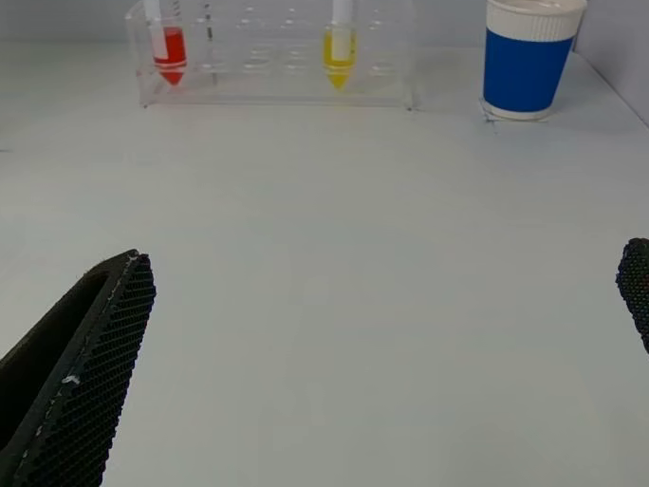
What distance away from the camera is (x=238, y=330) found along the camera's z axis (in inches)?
12.21

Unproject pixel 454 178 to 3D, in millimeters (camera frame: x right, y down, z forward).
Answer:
(92, -45, 440)

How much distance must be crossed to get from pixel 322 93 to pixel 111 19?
0.937 feet

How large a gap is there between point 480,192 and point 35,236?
0.945ft

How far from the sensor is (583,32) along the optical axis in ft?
2.191

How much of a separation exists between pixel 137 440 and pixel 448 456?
0.129m

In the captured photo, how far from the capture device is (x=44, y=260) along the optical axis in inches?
14.17

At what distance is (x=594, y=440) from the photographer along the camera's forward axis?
0.826ft

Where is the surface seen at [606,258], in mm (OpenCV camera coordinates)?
(167, 9, 361)

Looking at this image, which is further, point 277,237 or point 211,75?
point 211,75

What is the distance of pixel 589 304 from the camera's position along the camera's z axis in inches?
12.84

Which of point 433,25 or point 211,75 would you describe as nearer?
point 211,75

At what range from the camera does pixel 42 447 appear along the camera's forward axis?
78mm

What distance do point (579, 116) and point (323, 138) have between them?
22.4 cm

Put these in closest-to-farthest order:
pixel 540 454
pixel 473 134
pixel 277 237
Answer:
pixel 540 454
pixel 277 237
pixel 473 134

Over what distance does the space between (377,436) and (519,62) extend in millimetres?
349

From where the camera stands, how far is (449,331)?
0.309 m

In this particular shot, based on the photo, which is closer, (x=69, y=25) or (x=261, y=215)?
(x=261, y=215)

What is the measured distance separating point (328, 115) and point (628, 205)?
0.809ft

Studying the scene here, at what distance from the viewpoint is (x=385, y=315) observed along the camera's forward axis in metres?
0.319

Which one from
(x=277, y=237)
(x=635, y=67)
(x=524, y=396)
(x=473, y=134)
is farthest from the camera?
(x=635, y=67)

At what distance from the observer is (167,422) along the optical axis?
10.30 inches

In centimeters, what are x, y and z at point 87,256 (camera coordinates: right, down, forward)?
(-13.8, 0.8, 36.4)
